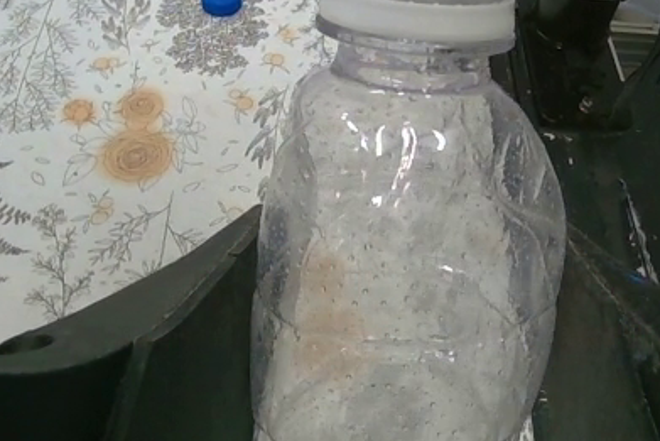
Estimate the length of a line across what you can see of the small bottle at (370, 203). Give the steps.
True span ≈ 5.2 cm
Opposite edges: (265, 194), (565, 222)
Apparent span = √((565 - 265)² + (222 - 194)²) = 301 px
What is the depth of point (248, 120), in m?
0.443
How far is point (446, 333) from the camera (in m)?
0.101
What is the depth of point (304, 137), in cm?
10.5
